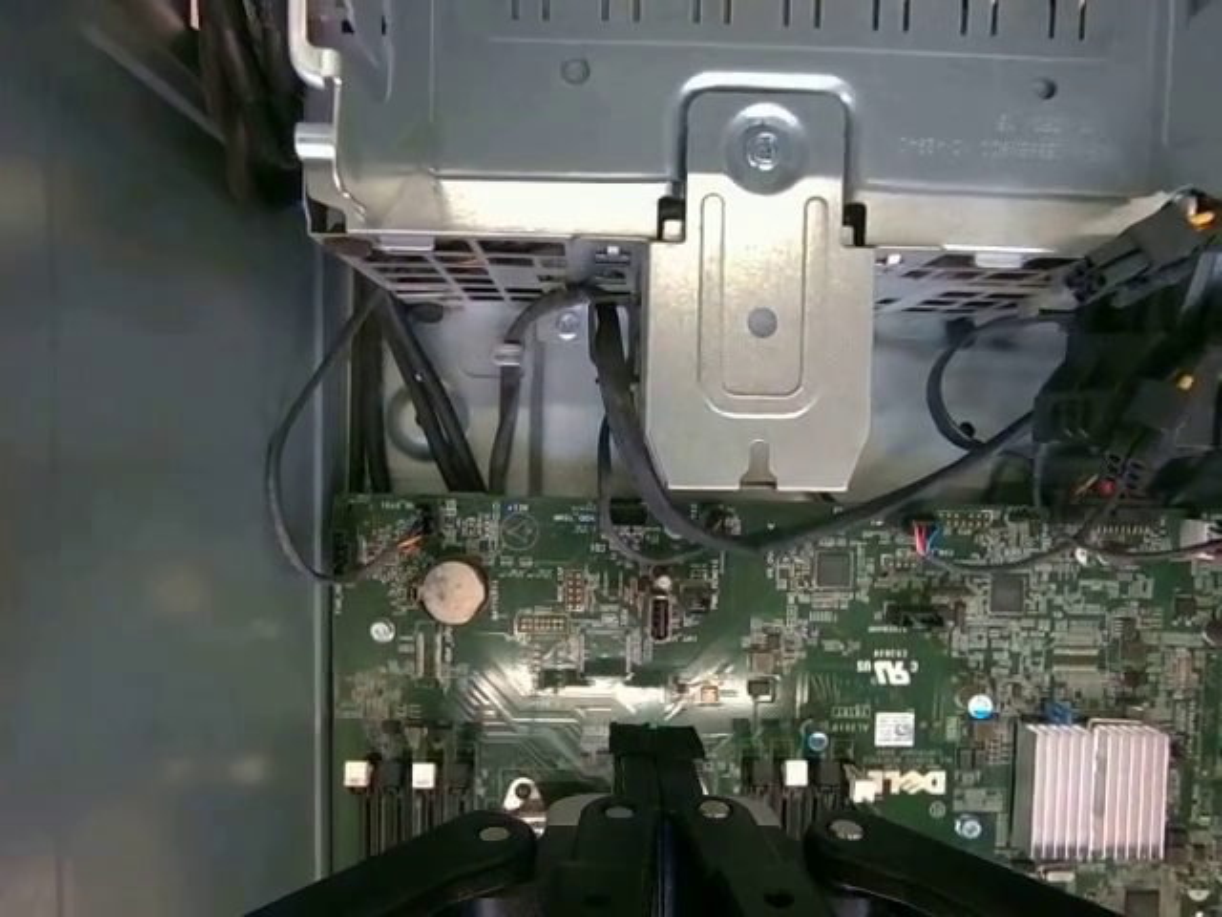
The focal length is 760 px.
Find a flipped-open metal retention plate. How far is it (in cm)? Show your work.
Location: (757, 310)
Edges: (758, 90), (758, 482)
Size in pixels = 482 - 90 = 392 px
Actual size: about 8.3 cm
Depth = focal length * actual size / size in pixels = 760 * 8.3 / 392 = 16.1 cm
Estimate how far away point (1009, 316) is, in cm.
24.6
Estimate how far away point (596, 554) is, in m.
0.247
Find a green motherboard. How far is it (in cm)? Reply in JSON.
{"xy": [837, 654], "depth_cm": 25.0}
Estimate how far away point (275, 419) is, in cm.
20.5
